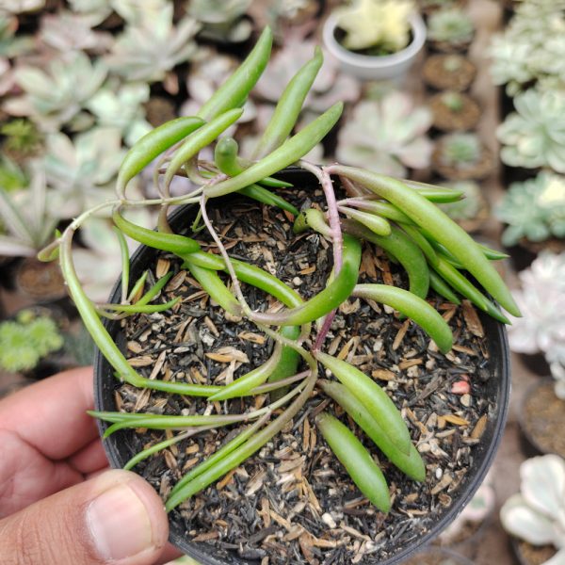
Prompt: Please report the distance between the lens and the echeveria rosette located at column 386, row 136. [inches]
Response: It's roughly 23.5in from the lens.

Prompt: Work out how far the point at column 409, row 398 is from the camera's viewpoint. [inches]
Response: Roughly 13.8in from the viewpoint.

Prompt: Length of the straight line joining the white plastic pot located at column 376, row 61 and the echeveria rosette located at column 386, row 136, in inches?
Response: They're about 2.9in apart.

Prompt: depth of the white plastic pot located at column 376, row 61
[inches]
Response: 25.1in or so.

